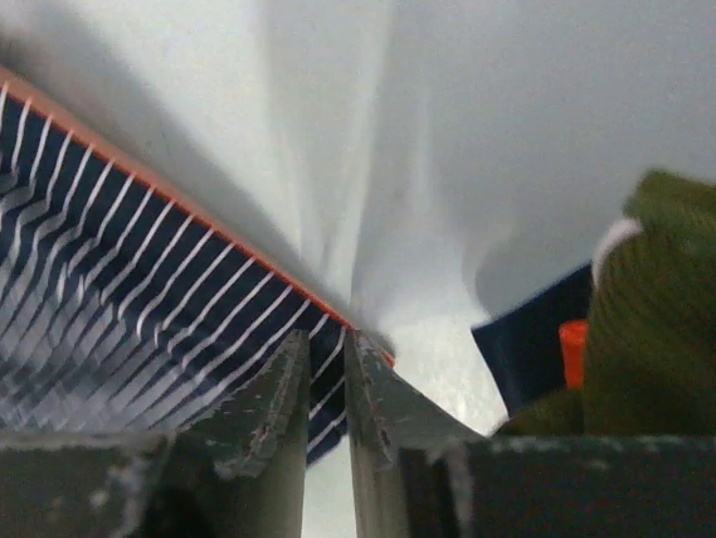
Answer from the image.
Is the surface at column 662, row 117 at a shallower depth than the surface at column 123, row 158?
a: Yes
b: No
a
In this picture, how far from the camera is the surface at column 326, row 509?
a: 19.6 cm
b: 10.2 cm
a
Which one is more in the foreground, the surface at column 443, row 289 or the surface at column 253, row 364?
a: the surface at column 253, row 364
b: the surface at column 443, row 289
b
